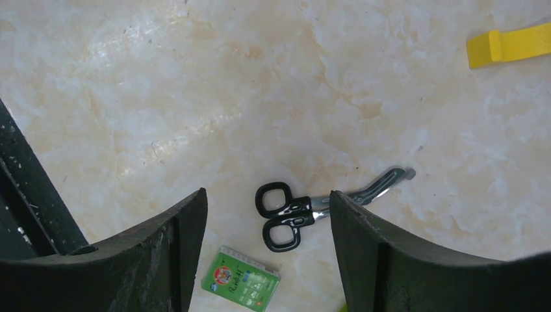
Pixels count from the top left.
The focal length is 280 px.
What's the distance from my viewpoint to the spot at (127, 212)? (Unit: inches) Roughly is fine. 10
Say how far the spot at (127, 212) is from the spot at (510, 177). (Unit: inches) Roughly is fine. 14
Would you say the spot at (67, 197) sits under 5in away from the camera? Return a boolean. False
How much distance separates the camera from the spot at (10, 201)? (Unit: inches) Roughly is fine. 9
